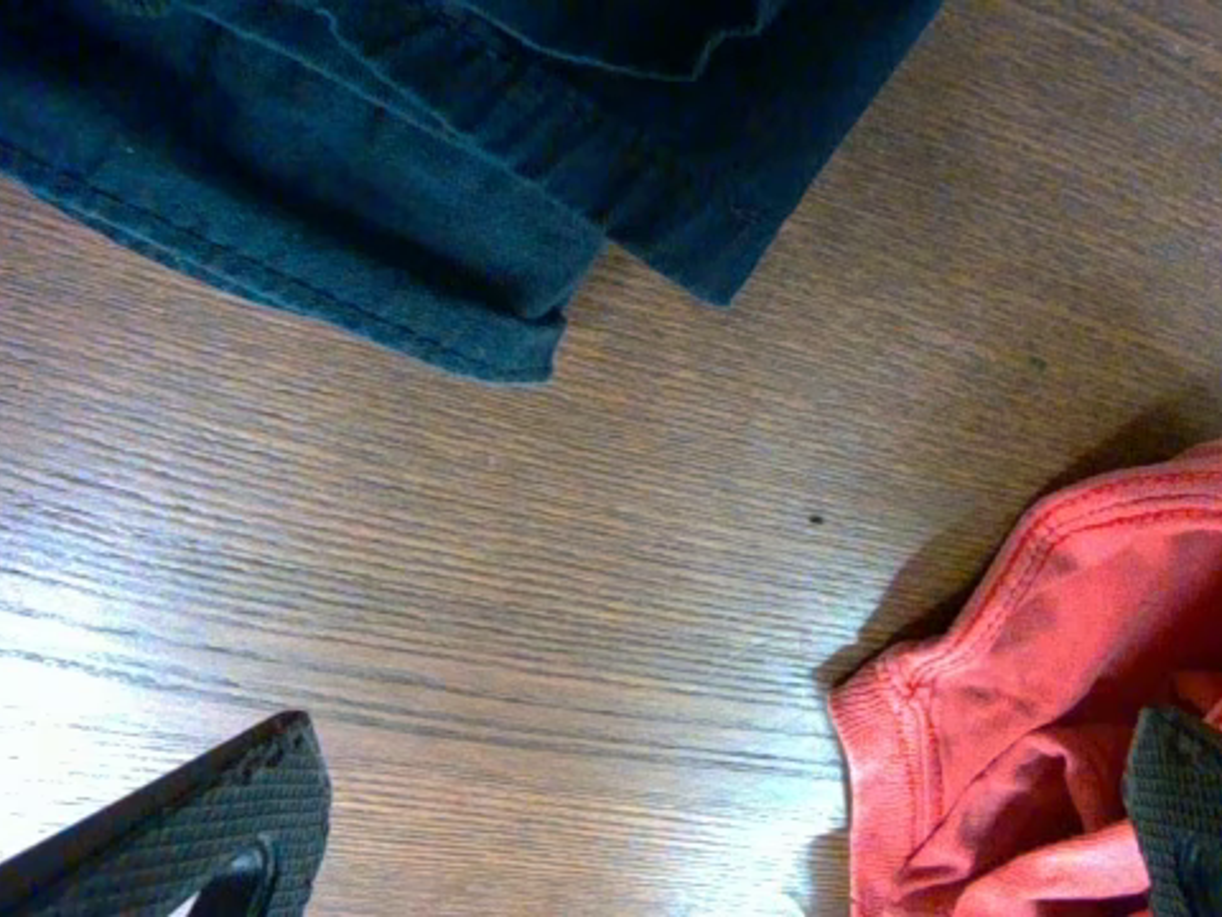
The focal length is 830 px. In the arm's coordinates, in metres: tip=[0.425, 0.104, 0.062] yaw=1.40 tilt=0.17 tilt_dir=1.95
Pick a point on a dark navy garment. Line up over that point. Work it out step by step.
Dark navy garment: at (370, 156)
Where the gripper would land: (677, 503)
Offset right in the image: about -0.039 m
Offset up in the image: about 0.063 m
Image right, in the arm's axes = (cos(yaw), sin(yaw)) = (cos(1.40), sin(1.40)) = (0.170, 0.985)
Image up, in the arm's axes = (-sin(yaw), cos(yaw)) = (-0.985, 0.170)
Move = offset right * image right + offset up * image up = -0.039 * (0.170, 0.985) + 0.063 * (-0.985, 0.170) = (-0.069, -0.028) m
New position = tip + move = (0.425, 0.104) + (-0.069, -0.028) = (0.356, 0.076) m
Length of the move = sqrt((-0.069)^2 + (-0.028)^2) = 0.074 m
Lined up before the move (within 0.02 m)? 0.074 >= 0.02, so no
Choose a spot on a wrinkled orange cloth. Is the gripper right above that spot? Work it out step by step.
Wrinkled orange cloth: at (1192, 587)
Where the gripper would land: (677, 503)
Offset right in the image: about 0.108 m
Offset up in the image: about -0.021 m
Image right, in the arm's axes = (cos(yaw), sin(yaw)) = (cos(1.40), sin(1.40)) = (0.170, 0.985)
Image up, in the arm's axes = (-sin(yaw), cos(yaw)) = (-0.985, 0.170)
Move = offset right * image right + offset up * image up = 0.108 * (0.170, 0.985) + (-0.021) * (-0.985, 0.170) = (0.039, 0.103) m
New position = tip + move = (0.425, 0.104) + (0.039, 0.103) = (0.464, 0.207) m
Length of the move = sqrt(0.039^2 + 0.103^2) = 0.110 m
Lined up (within 0.02 m)? 0.110 >= 0.02, so no
